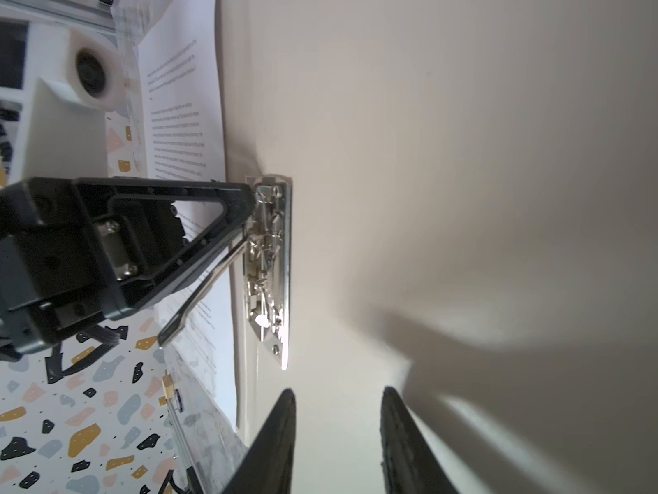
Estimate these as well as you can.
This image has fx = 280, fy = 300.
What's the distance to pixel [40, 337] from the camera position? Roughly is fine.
It's 0.12 metres away.
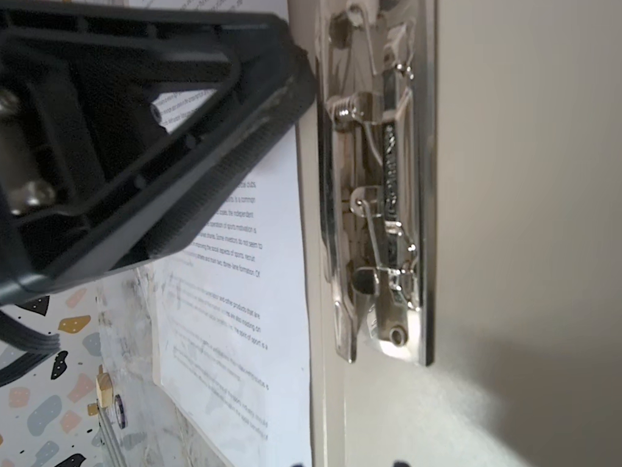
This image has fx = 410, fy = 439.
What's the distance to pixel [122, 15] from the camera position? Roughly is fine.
It's 0.11 metres away.
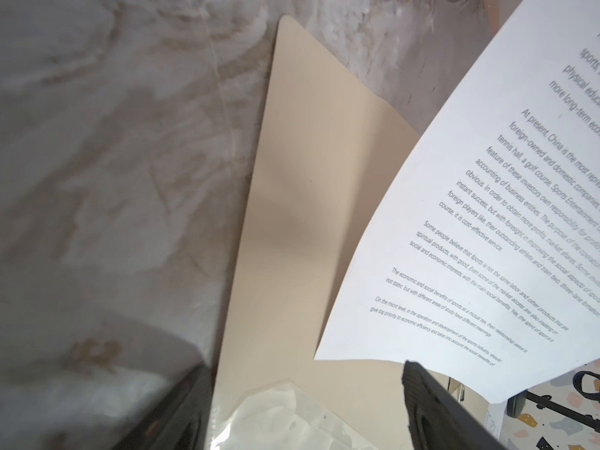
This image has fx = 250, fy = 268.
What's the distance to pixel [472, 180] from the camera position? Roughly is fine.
It's 0.13 metres away.
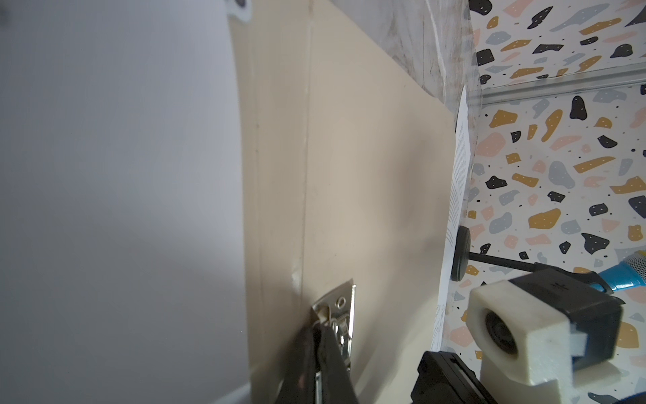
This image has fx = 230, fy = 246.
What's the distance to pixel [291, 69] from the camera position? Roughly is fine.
It's 0.07 metres away.
